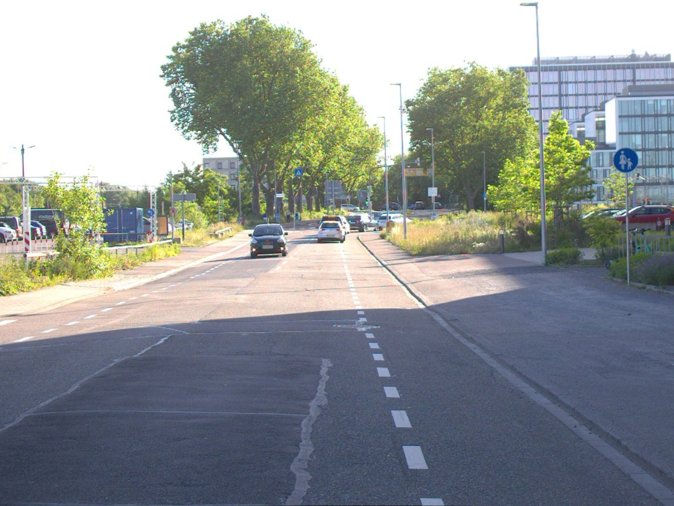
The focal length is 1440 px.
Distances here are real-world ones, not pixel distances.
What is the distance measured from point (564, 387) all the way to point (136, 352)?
5.80m

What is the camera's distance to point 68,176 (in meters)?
50.1

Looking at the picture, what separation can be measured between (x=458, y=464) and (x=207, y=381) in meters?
4.95

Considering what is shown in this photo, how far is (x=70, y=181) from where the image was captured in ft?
165

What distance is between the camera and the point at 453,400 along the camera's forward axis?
1353cm

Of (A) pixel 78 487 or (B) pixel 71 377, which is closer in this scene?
(A) pixel 78 487

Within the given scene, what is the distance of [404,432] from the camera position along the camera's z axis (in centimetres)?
1113

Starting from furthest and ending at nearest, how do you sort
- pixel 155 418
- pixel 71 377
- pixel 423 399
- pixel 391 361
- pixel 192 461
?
pixel 391 361 → pixel 71 377 → pixel 423 399 → pixel 155 418 → pixel 192 461

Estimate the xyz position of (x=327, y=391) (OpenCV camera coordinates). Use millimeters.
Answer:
(-87, 1315, 13856)

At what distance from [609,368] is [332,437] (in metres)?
6.46

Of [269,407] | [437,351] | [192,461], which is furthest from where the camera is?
[437,351]

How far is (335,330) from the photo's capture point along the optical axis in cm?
2284

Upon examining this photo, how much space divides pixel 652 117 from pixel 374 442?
24.8 metres

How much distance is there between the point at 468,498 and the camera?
8.48 metres

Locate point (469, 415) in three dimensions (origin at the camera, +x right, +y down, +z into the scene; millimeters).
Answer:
(1140, 1389, 12398)

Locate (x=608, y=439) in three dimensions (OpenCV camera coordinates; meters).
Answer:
(2.09, 1.42, 11.08)

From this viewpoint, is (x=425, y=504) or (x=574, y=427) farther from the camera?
(x=574, y=427)

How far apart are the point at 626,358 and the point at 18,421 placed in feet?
27.8

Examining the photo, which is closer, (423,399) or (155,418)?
(155,418)

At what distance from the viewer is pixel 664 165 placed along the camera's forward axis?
33.8 m

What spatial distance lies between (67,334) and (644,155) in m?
16.1

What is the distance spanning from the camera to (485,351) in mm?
19967

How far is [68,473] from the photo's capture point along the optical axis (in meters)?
8.87
